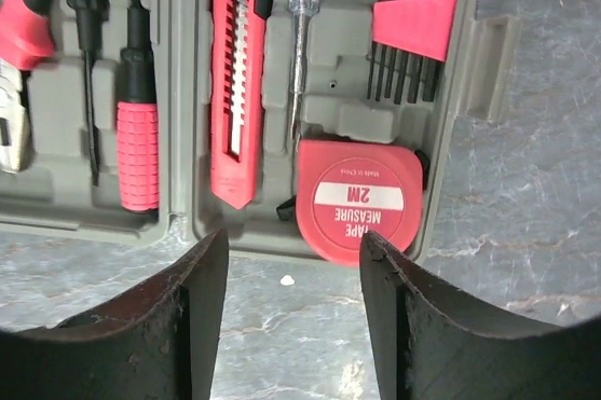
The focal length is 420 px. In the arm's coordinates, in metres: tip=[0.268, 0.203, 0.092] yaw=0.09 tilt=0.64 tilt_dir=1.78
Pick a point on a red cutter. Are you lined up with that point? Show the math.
Red cutter: at (234, 71)
Where the gripper would land if lowered straight down: (302, 203)
Offset right in the picture ≈ -0.033 m
Offset up in the picture ≈ 0.059 m
Picture right, in the arm's axes = (cos(yaw), sin(yaw)) = (cos(0.09), sin(0.09)) = (0.996, 0.090)
Picture up, in the arm's axes = (-sin(yaw), cos(yaw)) = (-0.090, 0.996)
Move = offset right × picture right + offset up × picture up = -0.033 × (0.996, 0.090) + 0.059 × (-0.090, 0.996) = (-0.038, 0.056) m
New position = tip + move = (0.268, 0.203) + (-0.038, 0.056) = (0.230, 0.259) m
Distance to move = √((-0.038)² + 0.056²) = 0.068 m
Lined up (within 0.02 m)? 0.068 ≥ 0.02, so no
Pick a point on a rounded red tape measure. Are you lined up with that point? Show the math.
Rounded red tape measure: at (366, 201)
Where the gripper would land if lowered straight down: (302, 203)
Offset right in the picture ≈ 0.029 m
Offset up in the picture ≈ 0.001 m
Picture right, in the arm's axes = (cos(yaw), sin(yaw)) = (cos(0.09), sin(0.09)) = (0.996, 0.090)
Picture up, in the arm's axes = (-sin(yaw), cos(yaw)) = (-0.090, 0.996)
Move = offset right × picture right + offset up × picture up = 0.029 × (0.996, 0.090) + 0.001 × (-0.090, 0.996) = (0.029, 0.004) m
New position = tip + move = (0.268, 0.203) + (0.029, 0.004) = (0.297, 0.207) m
Distance to move = √(0.029² + 0.004²) = 0.029 m
Lined up (within 0.02 m)? 0.029 ≥ 0.02, so no
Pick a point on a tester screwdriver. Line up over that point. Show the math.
Tester screwdriver: at (303, 17)
Where the gripper would land if lowered straight down: (302, 203)
Offset right in the picture ≈ 0.000 m
Offset up in the picture ≈ 0.082 m
Picture right, in the arm's axes = (cos(yaw), sin(yaw)) = (cos(0.09), sin(0.09)) = (0.996, 0.090)
Picture up, in the arm's axes = (-sin(yaw), cos(yaw)) = (-0.090, 0.996)
Move = offset right × picture right + offset up × picture up = 0.000 × (0.996, 0.090) + 0.082 × (-0.090, 0.996) = (-0.007, 0.082) m
New position = tip + move = (0.268, 0.203) + (-0.007, 0.082) = (0.261, 0.285) m
Distance to move = √((-0.007)² + 0.082²) = 0.082 m
Lined up already (within 0.02 m)? 0.082 ≥ 0.02, so no
